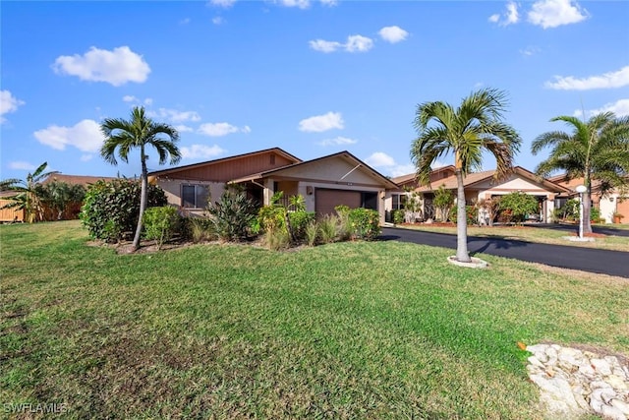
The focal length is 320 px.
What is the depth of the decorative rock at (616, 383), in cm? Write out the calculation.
Edge pixels: (607, 379), (628, 387)
True size ≈ 26.2 cm
Apparent size = √((628 - 607)² + (387 - 379)²) = 22 px
Depth = focal length · true size / apparent size = 320 · 26.2 / 22 = 381.1 cm
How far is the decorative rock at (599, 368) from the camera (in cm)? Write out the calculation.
Edge pixels: (591, 364), (610, 365)
True size ≈ 23.5 cm
Apparent size = √((610 - 591)² + (365 - 364)²) = 19 px
Depth = focal length · true size / apparent size = 320 · 23.5 / 19 = 395.8 cm
